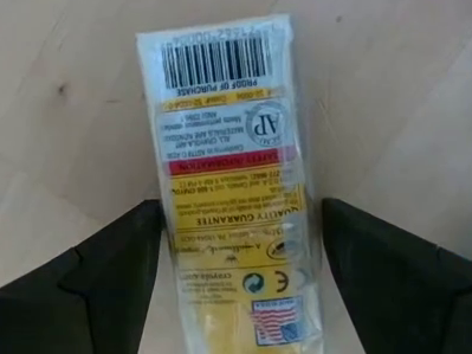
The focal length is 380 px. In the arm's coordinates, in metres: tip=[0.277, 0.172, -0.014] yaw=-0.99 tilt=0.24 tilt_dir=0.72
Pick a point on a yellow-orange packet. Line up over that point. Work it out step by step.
Yellow-orange packet: pixel (225, 130)
Going straight down, the gripper lands at: (239, 211)
Offset right in the image ≈ -0.004 m
Offset up in the image ≈ 0.024 m
Image right, in the arm's axes = (cos(yaw), sin(yaw)) = (cos(-0.99), sin(-0.99)) = (0.549, -0.836)
Image up, in the arm's axes = (-sin(yaw), cos(yaw)) = (0.836, 0.549)
Move = offset right * image right + offset up * image up = -0.004 * (0.549, -0.836) + 0.024 * (0.836, 0.549) = (0.018, 0.017) m
Goal = tip + move = (0.277, 0.172) + (0.018, 0.017) = (0.295, 0.189) m
Length of the move = sqrt(0.018^2 + 0.017^2) = 0.025 m
Already lined up (within 0.02 m)? 0.025 >= 0.02, so no
